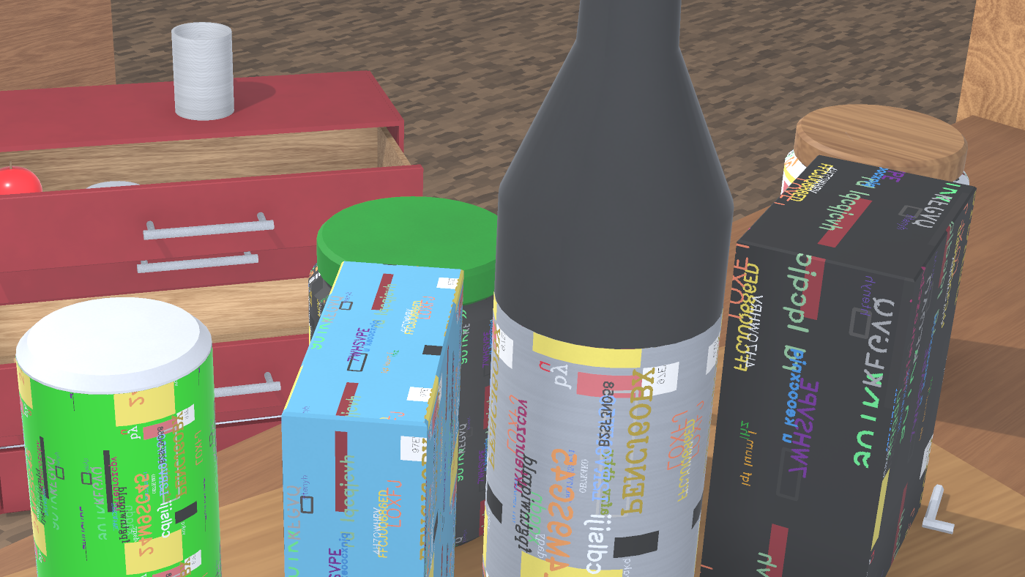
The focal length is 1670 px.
Input: Where along the depth axis is the box seen at x=833, y=372, counting from the camera, in metres? Tell me briefly.
Output: Estimated at 0.603 m.
Input: what depth is the hex key seen at x=933, y=513 at
Answer in metres. Answer in a sentence.
Output: It's 0.712 m away.
Input: I want to know how far point x=539, y=192 is from the camera. Answer in metres. Answer in a sentence.
Output: I'd say 0.515 m.
Input: Is the camera more than 0.39 m away from point x=895, y=456?
Output: Yes.
Input: Say how far the hex key seen at x=933, y=513 is from the box seen at x=833, y=372. Answer in metres. Answer in a sentence.
Output: My estimate is 0.142 m.
Input: How far away does point x=771, y=191 sit from the point where this was shot, in metres? Answer in a sentence.
Output: It's about 3.306 m away.
Input: How far back from the lens is point x=487, y=525, in metres? Answer in a sentence.
Output: I'd say 0.586 m.
